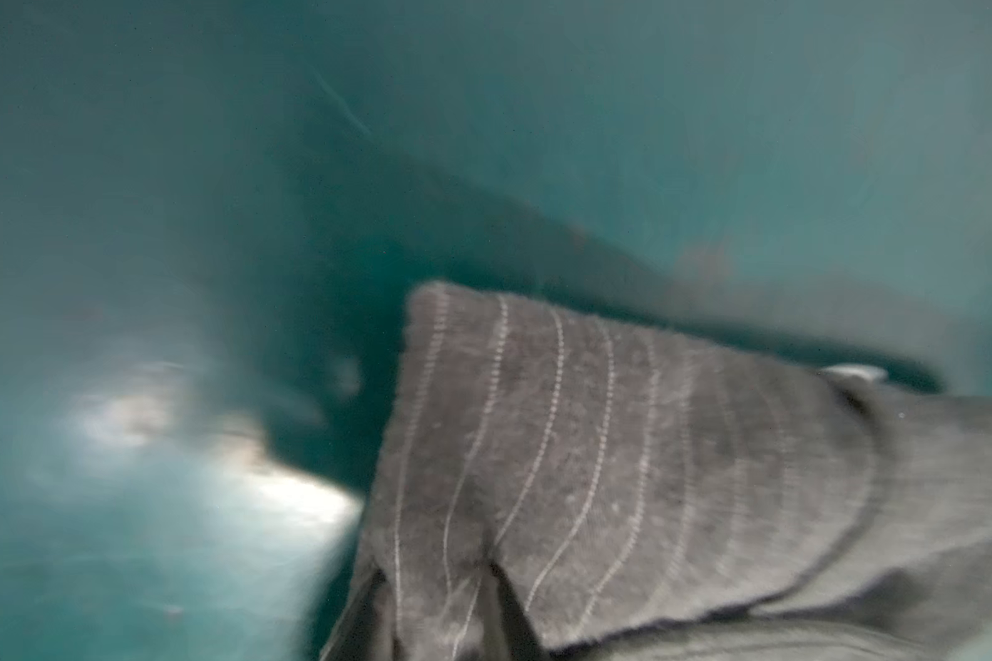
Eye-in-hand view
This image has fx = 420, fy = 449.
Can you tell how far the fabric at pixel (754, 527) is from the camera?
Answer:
0.108 meters
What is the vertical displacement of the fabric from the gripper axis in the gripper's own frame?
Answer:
up 0.003 meters
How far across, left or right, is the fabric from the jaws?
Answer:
right 0.082 meters
